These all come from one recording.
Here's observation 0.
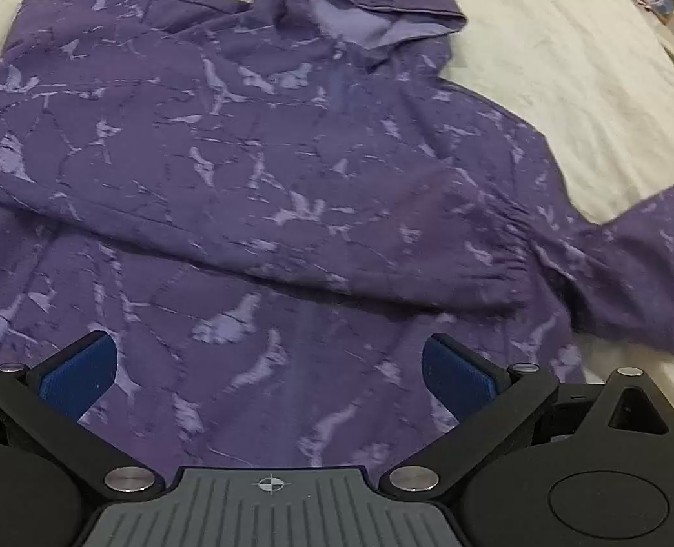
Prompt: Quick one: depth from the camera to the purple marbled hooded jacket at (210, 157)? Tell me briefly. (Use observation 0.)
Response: 0.273 m, roughly.

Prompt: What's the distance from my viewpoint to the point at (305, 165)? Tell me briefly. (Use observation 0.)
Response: Estimated at 0.301 m.

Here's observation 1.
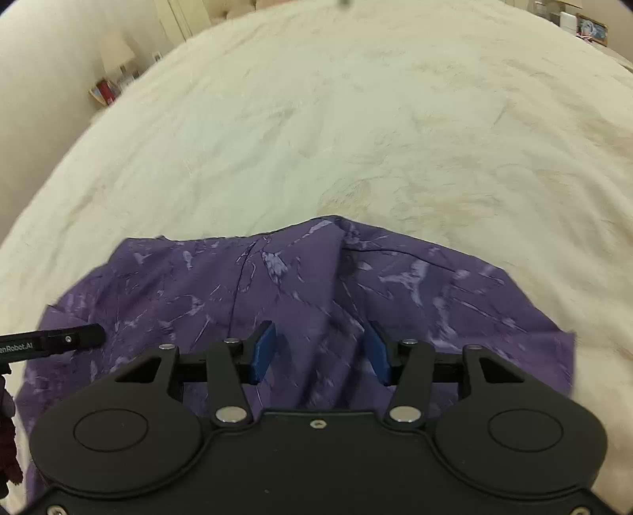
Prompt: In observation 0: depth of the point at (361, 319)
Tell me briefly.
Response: 0.274 m.

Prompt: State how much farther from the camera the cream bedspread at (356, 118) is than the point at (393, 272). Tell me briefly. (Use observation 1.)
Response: Around 0.113 m deeper.

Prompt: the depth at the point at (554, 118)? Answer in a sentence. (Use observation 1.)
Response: I'd estimate 0.190 m.

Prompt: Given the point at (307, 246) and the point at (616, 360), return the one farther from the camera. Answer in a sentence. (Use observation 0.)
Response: The point at (616, 360) is farther.

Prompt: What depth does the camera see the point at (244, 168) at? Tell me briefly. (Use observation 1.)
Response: 0.260 m.

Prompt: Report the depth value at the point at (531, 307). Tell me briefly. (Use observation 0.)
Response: Estimated at 0.318 m.

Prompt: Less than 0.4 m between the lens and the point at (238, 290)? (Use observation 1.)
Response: Yep

